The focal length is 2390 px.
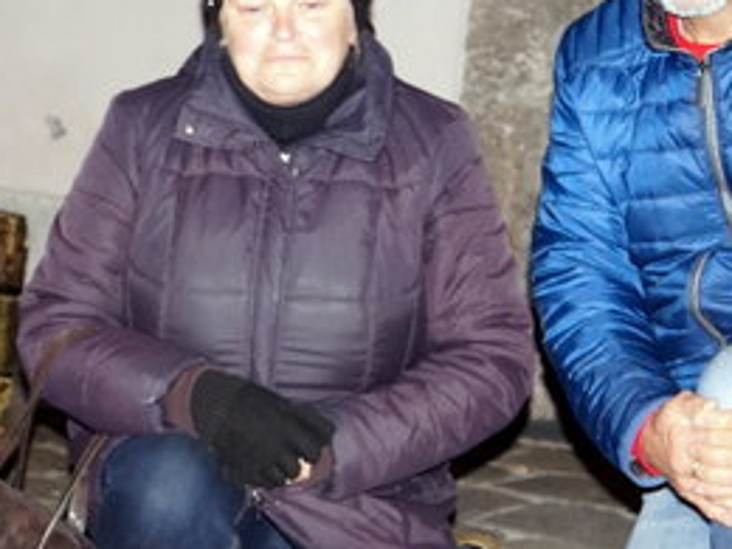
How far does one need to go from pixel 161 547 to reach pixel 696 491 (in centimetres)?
97

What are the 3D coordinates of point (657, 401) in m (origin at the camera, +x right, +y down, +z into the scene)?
(0.48, 0.21, 3.93)

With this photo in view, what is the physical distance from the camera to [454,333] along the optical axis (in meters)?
4.27

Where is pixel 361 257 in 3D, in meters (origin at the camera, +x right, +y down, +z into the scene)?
(-0.01, -0.03, 4.21)

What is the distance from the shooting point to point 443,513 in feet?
14.3

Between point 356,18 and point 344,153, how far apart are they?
0.24m

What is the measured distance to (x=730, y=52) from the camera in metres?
3.96

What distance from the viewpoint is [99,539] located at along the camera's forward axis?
4.26 meters

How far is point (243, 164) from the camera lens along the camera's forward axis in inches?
167

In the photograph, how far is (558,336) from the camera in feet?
13.5

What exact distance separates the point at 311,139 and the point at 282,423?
1.79 feet

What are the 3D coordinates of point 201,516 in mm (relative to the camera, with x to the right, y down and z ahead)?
(-284, 418, 4124)

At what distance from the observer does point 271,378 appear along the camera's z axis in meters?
4.23

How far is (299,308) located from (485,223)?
38 centimetres

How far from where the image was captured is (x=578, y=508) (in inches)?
256

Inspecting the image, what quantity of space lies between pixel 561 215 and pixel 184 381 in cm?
72

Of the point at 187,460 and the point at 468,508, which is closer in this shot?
the point at 187,460

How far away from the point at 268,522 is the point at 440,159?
0.72 meters

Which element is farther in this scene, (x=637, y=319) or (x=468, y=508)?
(x=468, y=508)

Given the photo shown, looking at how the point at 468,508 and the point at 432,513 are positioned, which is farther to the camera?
the point at 468,508

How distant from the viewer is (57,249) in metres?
4.32
